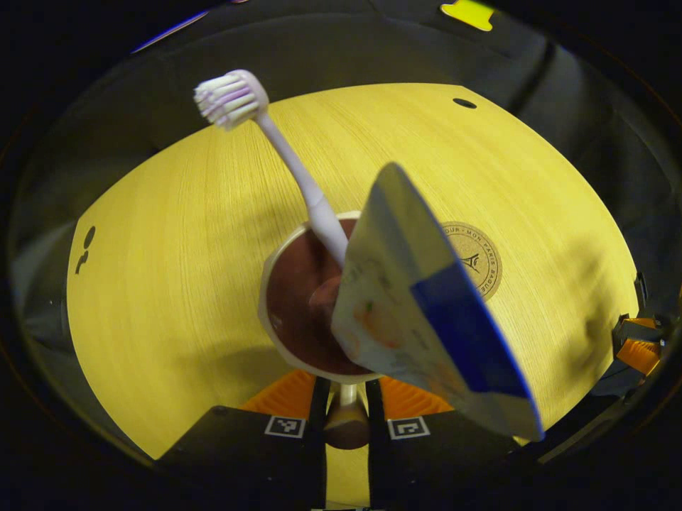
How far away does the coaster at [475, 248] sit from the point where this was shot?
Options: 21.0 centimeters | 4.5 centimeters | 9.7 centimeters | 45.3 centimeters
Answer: 21.0 centimeters
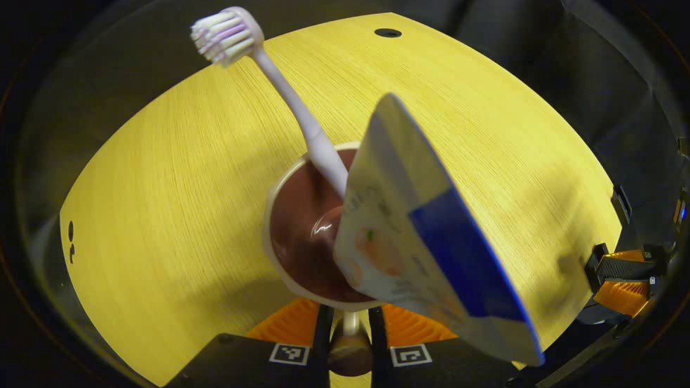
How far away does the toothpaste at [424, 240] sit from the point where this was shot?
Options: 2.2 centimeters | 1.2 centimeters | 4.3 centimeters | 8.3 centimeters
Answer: 4.3 centimeters
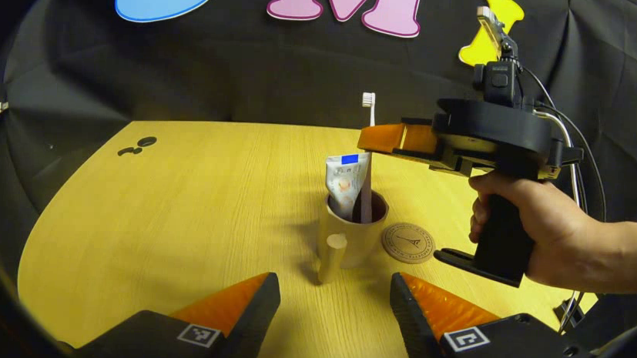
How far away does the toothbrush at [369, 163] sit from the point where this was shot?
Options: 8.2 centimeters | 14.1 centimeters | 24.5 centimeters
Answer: 24.5 centimeters
